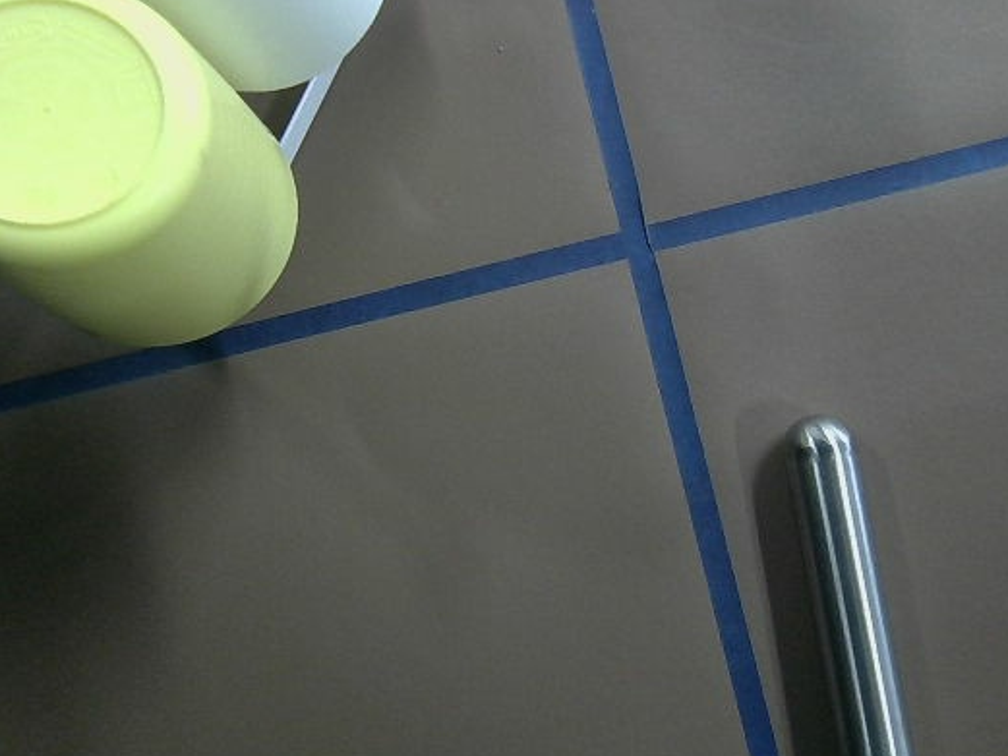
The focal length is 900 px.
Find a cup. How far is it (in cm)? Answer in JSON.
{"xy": [109, 173], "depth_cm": 16.7}
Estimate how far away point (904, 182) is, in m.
0.314
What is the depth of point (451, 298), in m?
0.320
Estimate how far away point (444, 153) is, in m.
0.321
